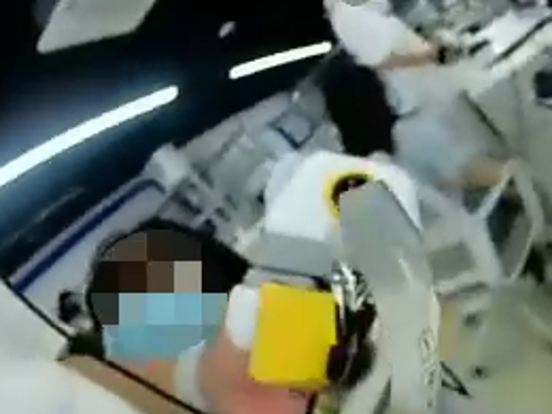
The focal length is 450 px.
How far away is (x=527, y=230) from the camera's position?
1239mm

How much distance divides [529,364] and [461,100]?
96.0 cm

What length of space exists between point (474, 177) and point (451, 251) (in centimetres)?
24.5

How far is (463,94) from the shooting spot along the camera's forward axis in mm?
1472

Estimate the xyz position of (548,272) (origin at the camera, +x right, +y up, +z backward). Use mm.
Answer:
(1058, -217, -1511)

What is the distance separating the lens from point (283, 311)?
0.391 feet

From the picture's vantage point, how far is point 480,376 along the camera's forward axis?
1440 millimetres

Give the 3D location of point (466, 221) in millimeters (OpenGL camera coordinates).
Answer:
(532, -28, -1193)

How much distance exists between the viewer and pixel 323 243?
203mm

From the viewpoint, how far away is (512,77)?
1372 millimetres

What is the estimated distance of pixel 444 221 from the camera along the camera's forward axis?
1.238m

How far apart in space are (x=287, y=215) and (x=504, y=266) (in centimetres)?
121.1

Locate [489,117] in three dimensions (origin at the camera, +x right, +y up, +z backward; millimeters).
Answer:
(740, 353, -1472)

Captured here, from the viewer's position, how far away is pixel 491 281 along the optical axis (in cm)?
121.4

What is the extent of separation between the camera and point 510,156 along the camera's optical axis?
1.486 meters

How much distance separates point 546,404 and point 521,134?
3.112 feet
